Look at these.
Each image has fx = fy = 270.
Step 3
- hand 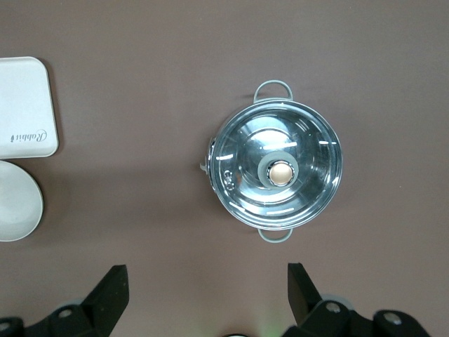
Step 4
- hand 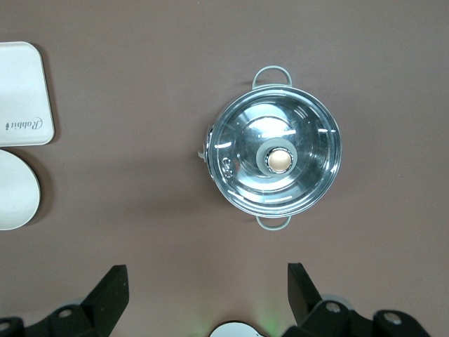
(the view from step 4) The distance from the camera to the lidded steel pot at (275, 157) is 17.6 inches.
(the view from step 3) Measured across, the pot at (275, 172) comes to 9.7 inches.
